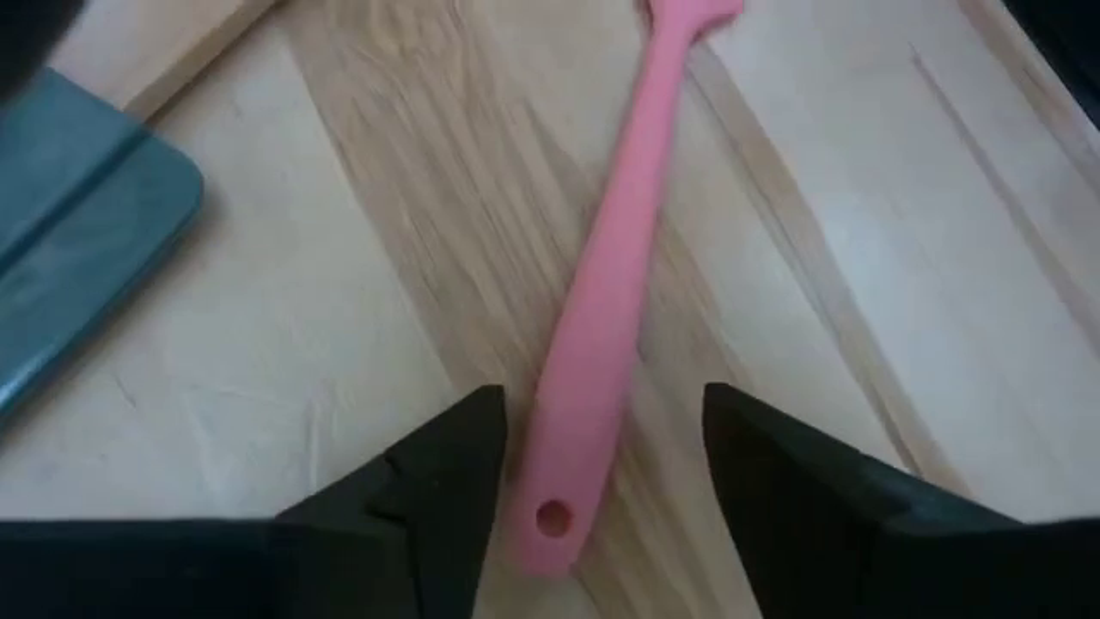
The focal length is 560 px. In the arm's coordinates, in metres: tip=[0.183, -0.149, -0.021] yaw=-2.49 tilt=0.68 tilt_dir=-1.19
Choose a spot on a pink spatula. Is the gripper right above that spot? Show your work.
Pink spatula: pixel (605, 310)
Spot straight below the gripper: (604, 411)
Error right in the picture ~ -0.004 m
Error up in the picture ~ 0.016 m
Picture right, in the arm's axes = (cos(yaw), sin(yaw)) = (cos(-2.49), sin(-2.49)) = (-0.795, -0.606)
Picture up, in the arm's axes = (-sin(yaw), cos(yaw)) = (0.606, -0.795)
Move = error right * picture right + error up * picture up = -0.004 * (-0.795, -0.606) + 0.016 * (0.606, -0.795) = (0.013, -0.010) m
Goal = tip + move = (0.183, -0.149) + (0.013, -0.010) = (0.196, -0.159) m
Distance to move = sqrt(0.013**2 + (-0.010)**2) = 0.016 m
Lined up (within 0.02 m)? 0.016 < 0.02, so yes
